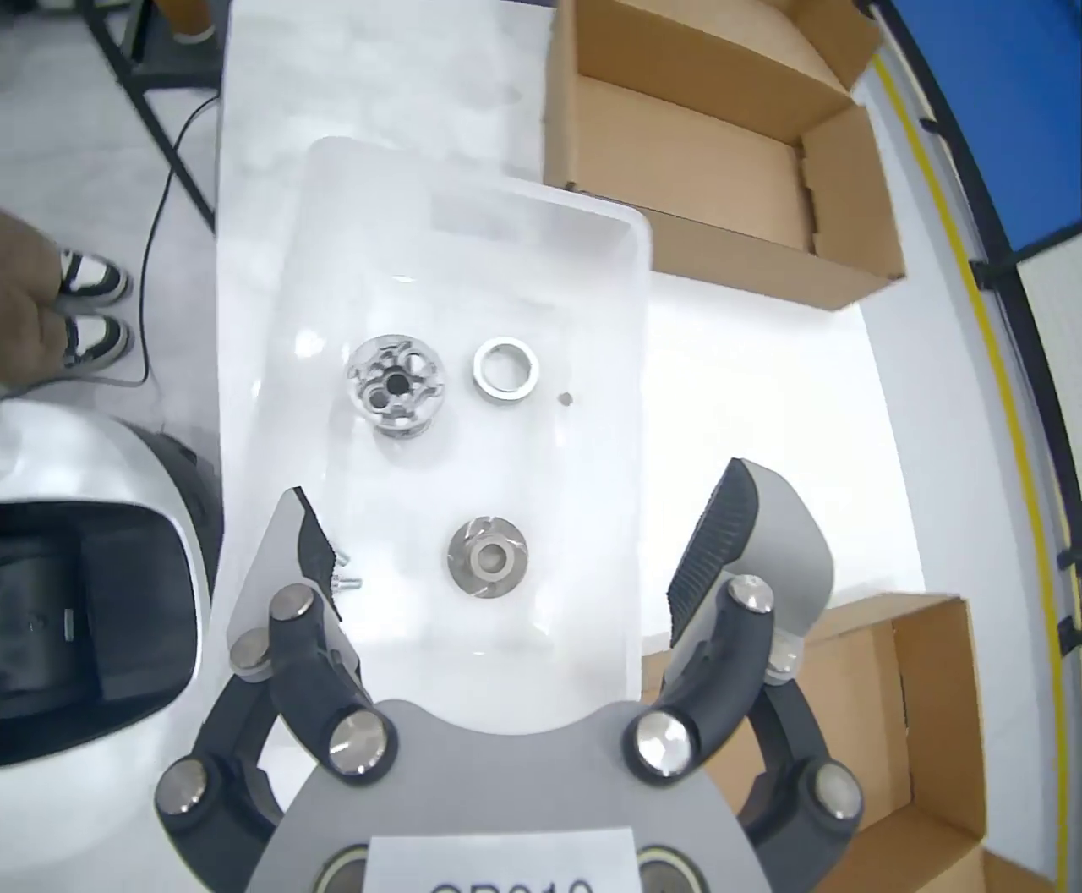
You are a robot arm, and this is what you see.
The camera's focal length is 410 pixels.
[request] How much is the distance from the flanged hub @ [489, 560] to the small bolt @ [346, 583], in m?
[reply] That's roughly 0.091 m.
